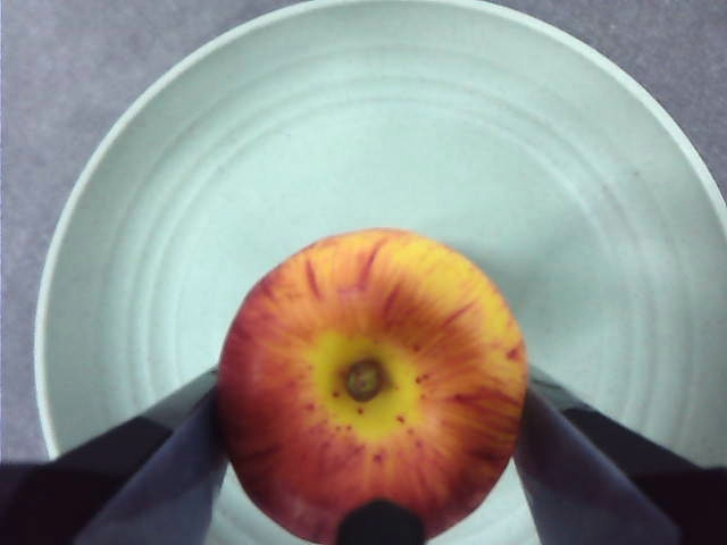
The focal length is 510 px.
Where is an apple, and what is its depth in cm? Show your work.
Pixel: (375, 360)
Edges: (218, 392), (526, 377)
Apparent span = sqrt((526 - 218)**2 + (392 - 377)**2) = 308 px
Actual span ~ 6.1 cm
Distance from the camera = focal length * actual span / apparent span = 510 * 6.1 / 308 = 10.1 cm
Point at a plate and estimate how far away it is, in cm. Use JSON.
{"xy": [460, 124], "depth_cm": 17.5}
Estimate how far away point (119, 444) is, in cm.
8.6
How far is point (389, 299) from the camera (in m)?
0.097
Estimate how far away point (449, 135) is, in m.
0.176
